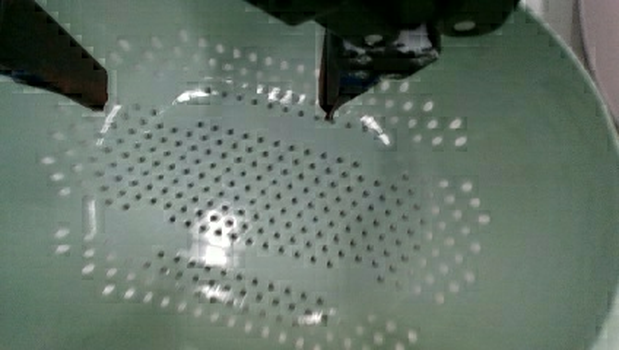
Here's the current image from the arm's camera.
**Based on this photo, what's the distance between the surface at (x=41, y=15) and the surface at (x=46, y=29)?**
0.4 centimetres.

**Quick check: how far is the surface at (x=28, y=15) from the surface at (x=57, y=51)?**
1.7 centimetres.

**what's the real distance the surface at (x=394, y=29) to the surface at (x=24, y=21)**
9.9 centimetres.

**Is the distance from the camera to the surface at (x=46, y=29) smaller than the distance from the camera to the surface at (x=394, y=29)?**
No.

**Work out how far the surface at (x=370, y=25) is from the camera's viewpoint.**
9.7 centimetres.

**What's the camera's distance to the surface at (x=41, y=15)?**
13.1 centimetres.

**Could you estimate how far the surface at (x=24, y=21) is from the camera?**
12.3 centimetres.

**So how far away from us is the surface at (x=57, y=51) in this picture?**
14.1 centimetres.

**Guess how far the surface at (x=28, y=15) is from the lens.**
12.5 centimetres.

